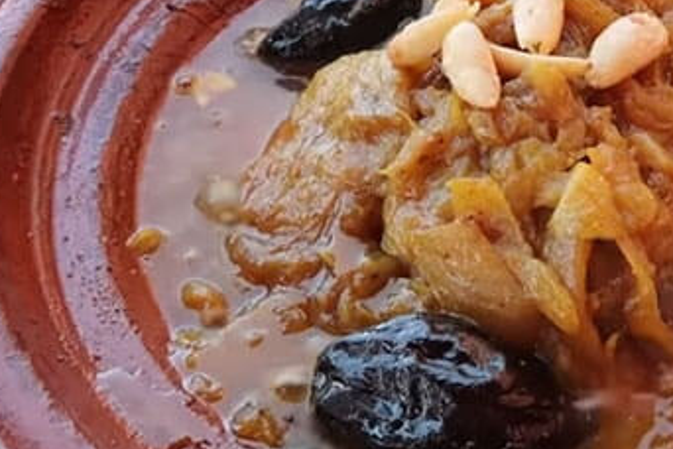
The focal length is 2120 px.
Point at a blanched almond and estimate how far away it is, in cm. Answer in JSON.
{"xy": [526, 60], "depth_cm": 38.4}
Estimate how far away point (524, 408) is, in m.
0.361
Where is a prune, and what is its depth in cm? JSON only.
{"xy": [441, 404], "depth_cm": 35.9}
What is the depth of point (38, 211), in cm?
38.9
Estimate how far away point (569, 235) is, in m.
0.371
